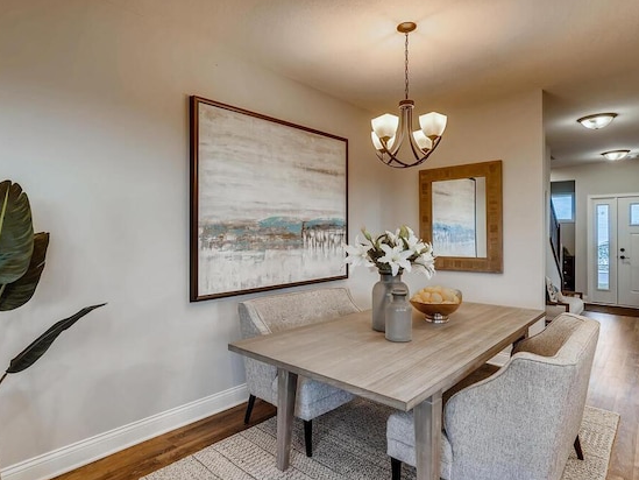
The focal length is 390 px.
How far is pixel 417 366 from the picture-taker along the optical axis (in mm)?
1624

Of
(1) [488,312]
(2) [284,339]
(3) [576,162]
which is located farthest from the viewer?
(3) [576,162]

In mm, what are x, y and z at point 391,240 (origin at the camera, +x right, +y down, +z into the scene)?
(390, 2, 2149)

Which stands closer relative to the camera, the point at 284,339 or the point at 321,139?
the point at 284,339

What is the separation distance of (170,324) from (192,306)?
184 millimetres

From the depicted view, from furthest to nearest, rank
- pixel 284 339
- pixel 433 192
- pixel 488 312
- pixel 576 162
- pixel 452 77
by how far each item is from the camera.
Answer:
pixel 576 162, pixel 433 192, pixel 452 77, pixel 488 312, pixel 284 339

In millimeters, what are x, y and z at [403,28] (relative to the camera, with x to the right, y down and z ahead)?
(521, -1317, 2437)

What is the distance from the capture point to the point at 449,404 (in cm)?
161

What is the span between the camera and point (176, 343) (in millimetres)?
2583

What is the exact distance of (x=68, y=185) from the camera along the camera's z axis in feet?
6.79

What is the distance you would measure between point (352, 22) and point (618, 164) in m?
6.66

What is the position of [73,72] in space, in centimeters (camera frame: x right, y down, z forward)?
(-134, -91, 209)

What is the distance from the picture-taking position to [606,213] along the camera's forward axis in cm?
700

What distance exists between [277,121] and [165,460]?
2425 mm

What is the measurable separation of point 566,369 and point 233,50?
274 centimetres

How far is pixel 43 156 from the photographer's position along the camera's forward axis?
1989 mm

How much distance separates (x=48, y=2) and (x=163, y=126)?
82 centimetres

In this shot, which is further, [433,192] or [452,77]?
[433,192]

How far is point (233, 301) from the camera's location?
2904 millimetres

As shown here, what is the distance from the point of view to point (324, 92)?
143 inches

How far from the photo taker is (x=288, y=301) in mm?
2662

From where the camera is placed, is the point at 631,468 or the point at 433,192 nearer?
the point at 631,468

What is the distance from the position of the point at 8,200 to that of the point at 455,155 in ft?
12.4
